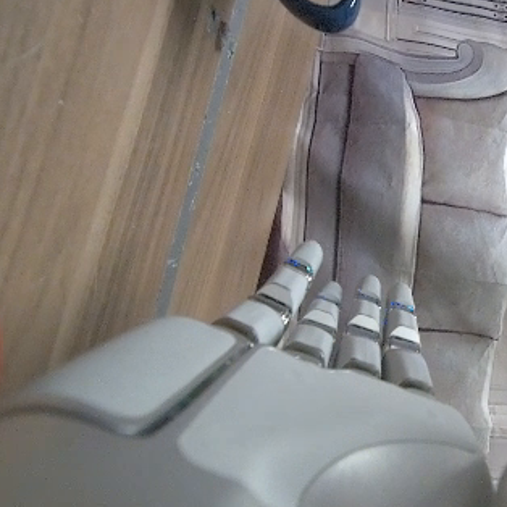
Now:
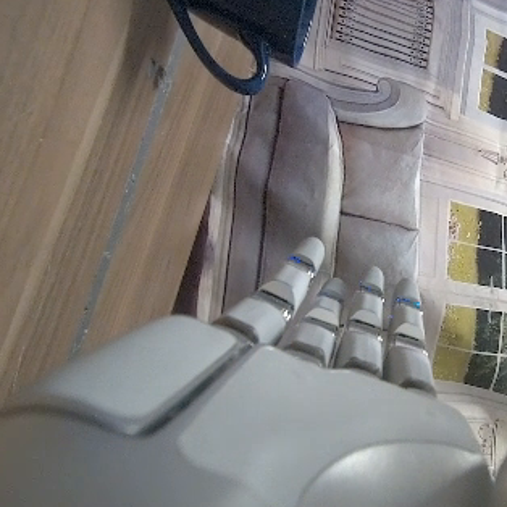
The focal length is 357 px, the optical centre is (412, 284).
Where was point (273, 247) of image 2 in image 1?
[348, 245]
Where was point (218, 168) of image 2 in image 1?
[290, 158]
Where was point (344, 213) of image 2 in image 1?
[426, 202]
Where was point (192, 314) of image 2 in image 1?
hidden
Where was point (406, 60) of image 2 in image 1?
[489, 16]
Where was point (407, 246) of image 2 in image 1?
[499, 235]
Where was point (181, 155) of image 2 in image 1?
[251, 143]
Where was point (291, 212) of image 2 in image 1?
[367, 204]
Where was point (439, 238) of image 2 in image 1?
out of view
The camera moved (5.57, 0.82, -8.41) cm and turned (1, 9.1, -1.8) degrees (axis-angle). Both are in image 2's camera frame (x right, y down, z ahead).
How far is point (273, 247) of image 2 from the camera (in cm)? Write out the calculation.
Match in image 1: (348, 245)
Lens distortion: small
Without the rotation = (348, 245) rotated by (-1, -9.1, 1.8) degrees = (289, 247)
Shift in x = 289 - 273 = 16 px
Pixels from centre = 289 - 412 = -123 px
Depth = (focal length * move right - pixels from centre * move ahead) / shift = (357 * 5.57 - (-123) * (-8.41)) / 16 = (1988.49 - 1034.43) / 16 = 954.06 / 16 = 59.6 cm
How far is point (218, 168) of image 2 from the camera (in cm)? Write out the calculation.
Match in image 1: (290, 158)
Lens distortion: small, but non-square pixels can throw off triangulation
Estimated depth ~ 57.7 cm
